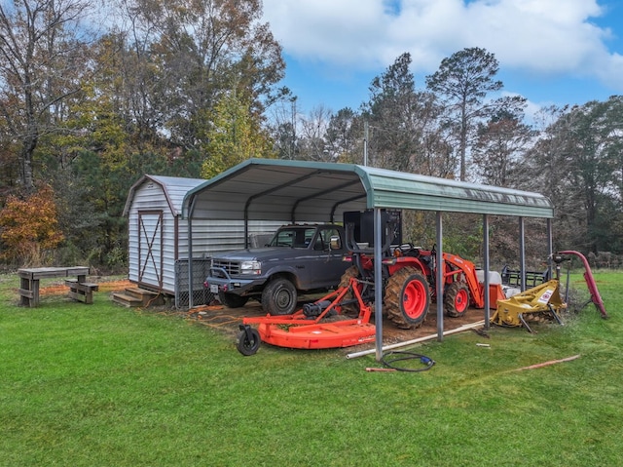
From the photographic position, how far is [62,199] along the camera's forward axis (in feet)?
59.5

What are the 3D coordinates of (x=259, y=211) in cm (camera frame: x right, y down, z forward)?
(-126, -54, 1062)

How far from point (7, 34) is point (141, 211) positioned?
15.9m

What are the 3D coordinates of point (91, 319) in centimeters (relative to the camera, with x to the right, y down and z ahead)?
(-417, 162, 829)

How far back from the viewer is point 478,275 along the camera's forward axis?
8.93 meters

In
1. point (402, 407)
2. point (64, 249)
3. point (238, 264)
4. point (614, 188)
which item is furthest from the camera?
point (614, 188)

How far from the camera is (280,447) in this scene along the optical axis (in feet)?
11.1

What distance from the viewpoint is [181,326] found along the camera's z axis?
25.2 ft

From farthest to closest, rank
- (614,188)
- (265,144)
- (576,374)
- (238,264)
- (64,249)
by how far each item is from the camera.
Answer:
1. (614,188)
2. (265,144)
3. (64,249)
4. (238,264)
5. (576,374)

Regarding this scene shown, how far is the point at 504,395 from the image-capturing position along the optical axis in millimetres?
4418

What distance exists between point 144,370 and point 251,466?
2651mm

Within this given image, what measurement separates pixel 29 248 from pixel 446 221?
53.2 ft

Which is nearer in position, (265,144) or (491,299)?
(491,299)

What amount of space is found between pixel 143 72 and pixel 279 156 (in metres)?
9.18

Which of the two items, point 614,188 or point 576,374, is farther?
point 614,188

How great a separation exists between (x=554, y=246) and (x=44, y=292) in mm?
23979

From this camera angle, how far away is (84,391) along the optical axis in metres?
4.60

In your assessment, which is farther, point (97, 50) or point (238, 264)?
point (97, 50)

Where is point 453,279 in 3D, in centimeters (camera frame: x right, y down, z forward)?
(268, 86, 829)

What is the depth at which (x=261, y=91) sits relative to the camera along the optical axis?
99.0 feet

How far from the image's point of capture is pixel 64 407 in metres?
4.20

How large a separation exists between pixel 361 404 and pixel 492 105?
29.3 m

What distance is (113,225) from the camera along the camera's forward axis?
1878 cm
